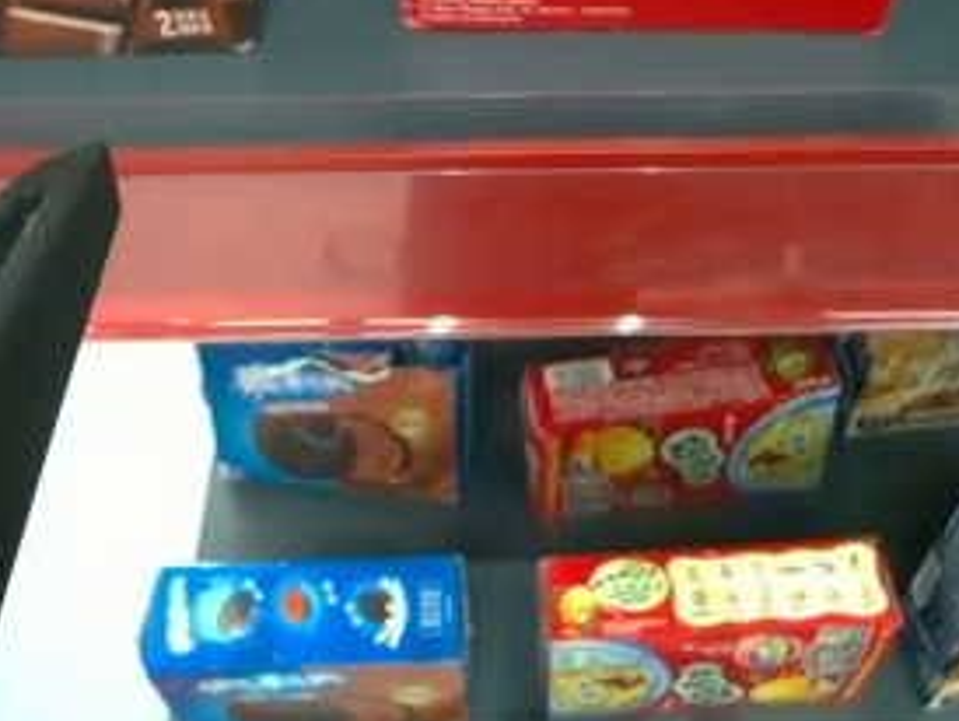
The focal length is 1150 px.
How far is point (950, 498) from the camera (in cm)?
55.5
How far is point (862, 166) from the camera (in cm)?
20.5
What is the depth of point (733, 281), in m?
0.214
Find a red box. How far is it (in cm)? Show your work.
Position in the image: (673, 421)
Edge pixels: (525, 438), (835, 409)
Span in pixels = sqrt((835 - 525)^2 + (438 - 409)^2) = 311 px
True span: about 14.3 cm
Distance = focal length * true span / span in pixels = 1150 * 14.3 / 311 = 52.9 cm
